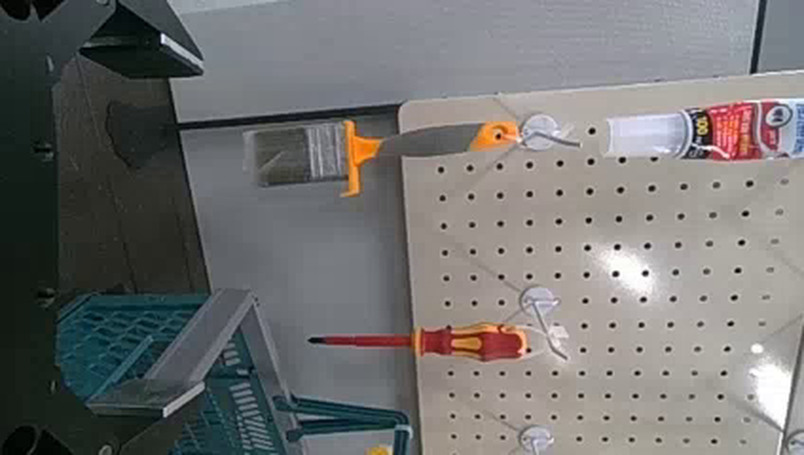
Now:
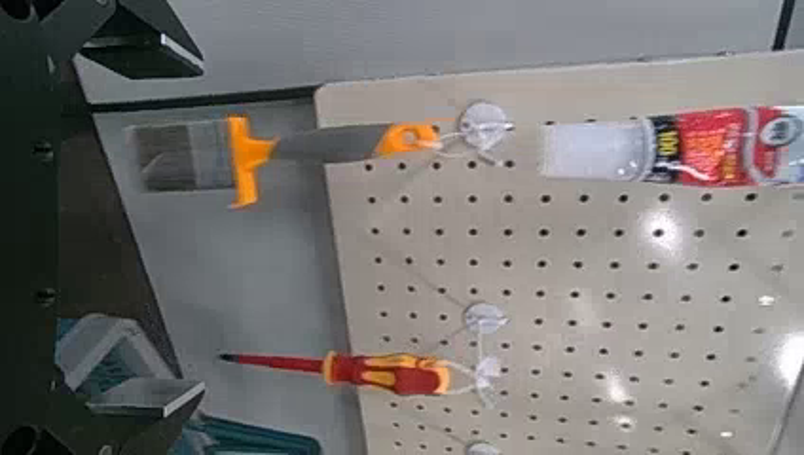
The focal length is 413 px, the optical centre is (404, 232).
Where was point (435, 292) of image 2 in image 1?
[495, 280]
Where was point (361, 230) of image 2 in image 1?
[431, 226]
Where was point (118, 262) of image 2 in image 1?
[189, 269]
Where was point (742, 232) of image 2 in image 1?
[745, 212]
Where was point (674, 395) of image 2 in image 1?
[703, 362]
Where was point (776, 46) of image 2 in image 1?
[752, 71]
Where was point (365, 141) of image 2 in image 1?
[462, 137]
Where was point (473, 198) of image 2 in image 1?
[530, 193]
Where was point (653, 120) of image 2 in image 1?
[689, 111]
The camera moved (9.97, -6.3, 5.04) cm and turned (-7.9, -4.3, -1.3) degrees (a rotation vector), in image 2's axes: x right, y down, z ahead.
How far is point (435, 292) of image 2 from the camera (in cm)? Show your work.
Match in image 1: (495, 280)
Lens distortion: small
Without the rotation = (495, 280) rotated by (7.9, 4.3, 1.3) degrees = (527, 226)
Shift in x = 527 - 435 = 92 px
Pixels from centre = 527 - 404 = 123 px
Depth = (focal length × move right - pixels from centre × move ahead) / shift = (413 × 9.97 - 123 × 5.04) / 92 = (4117.61 - 619.92) / 92 = 3497.69 / 92 = 38.0 cm
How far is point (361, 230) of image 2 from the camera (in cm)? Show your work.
Match in image 1: (431, 226)
Lens distortion: small
Without the rotation = (431, 226) rotated by (7.9, 4.3, 1.3) degrees = (464, 169)
Shift in x = 464 - 361 = 103 px
Pixels from centre = 464 - 404 = 60 px
Depth = (focal length × move right - pixels from centre × move ahead) / shift = (413 × 9.97 - 60 × 5.04) / 103 = (4117.61 - 302.4) / 103 = 3815.21 / 103 = 37.0 cm
